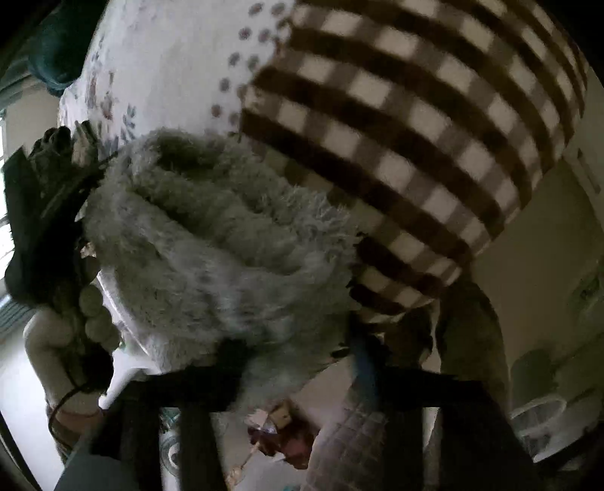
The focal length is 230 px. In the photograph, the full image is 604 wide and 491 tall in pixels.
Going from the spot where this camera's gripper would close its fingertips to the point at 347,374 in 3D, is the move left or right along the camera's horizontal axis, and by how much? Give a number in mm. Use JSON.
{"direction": "right", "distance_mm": 177}

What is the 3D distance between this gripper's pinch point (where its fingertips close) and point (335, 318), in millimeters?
27

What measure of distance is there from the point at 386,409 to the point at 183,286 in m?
0.091

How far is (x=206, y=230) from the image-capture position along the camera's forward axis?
93 millimetres

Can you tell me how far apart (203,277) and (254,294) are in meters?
0.022

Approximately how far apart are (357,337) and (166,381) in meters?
0.081

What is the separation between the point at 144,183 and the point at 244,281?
0.071 meters

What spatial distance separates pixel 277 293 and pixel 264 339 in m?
0.028

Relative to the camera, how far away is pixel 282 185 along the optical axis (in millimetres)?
105

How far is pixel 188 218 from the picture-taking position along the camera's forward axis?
9.4cm

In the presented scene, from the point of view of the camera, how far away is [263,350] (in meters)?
0.105

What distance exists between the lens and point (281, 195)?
10.4 centimetres

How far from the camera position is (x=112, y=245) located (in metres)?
0.094

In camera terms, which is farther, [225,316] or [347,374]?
[347,374]

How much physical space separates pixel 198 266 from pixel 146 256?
34 millimetres

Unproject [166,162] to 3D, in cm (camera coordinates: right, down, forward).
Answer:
(-7.2, -5.2, 10.4)

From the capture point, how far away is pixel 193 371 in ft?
0.244

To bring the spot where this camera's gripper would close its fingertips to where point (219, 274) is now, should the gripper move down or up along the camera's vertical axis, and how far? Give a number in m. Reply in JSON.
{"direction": "up", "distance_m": 0.030}

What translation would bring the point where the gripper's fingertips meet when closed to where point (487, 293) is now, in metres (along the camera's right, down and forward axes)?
(0.476, 0.055, 0.308)

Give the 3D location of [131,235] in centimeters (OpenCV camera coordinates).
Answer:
(-8.1, -1.0, 9.0)

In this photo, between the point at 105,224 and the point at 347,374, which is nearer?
the point at 105,224

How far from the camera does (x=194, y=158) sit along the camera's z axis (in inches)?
4.19

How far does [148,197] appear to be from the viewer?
9.1 centimetres

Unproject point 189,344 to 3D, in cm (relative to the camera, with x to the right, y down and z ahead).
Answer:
(-5.8, 4.6, 10.6)
